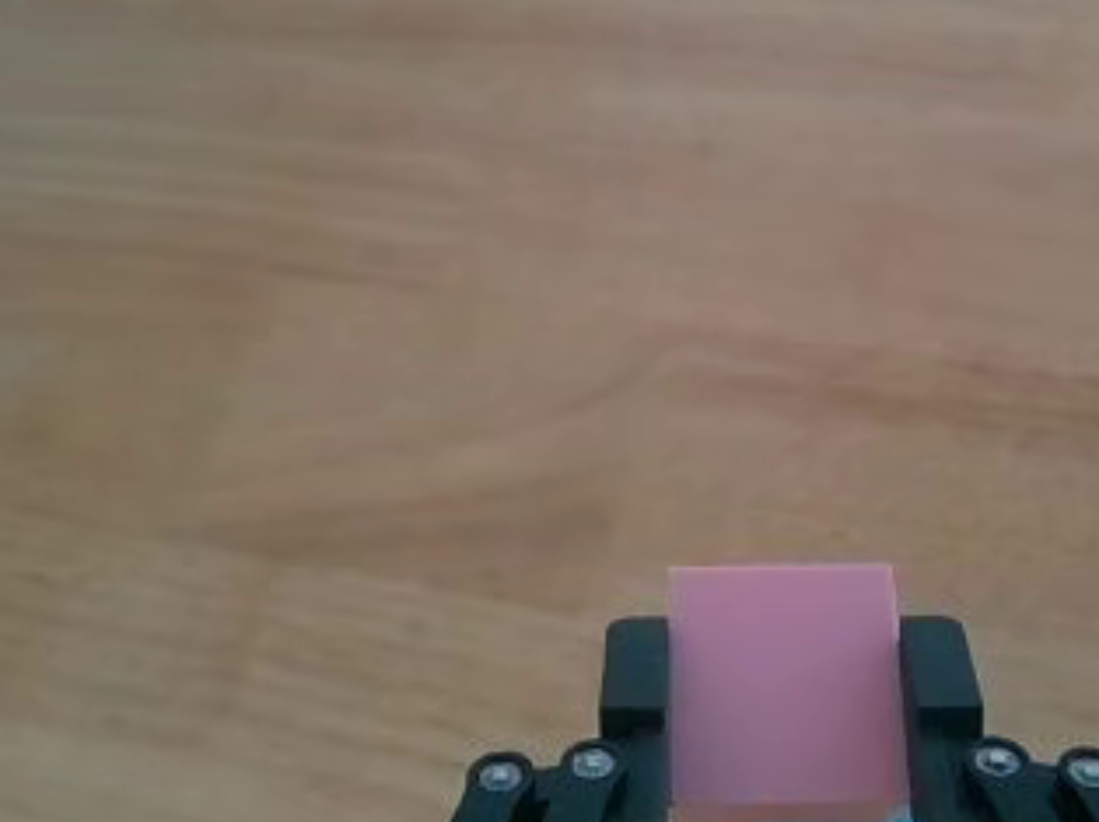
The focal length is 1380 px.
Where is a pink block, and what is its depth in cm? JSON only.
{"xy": [782, 652], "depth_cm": 18.0}
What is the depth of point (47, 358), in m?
0.353
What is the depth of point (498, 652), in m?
0.293
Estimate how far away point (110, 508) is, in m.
0.325
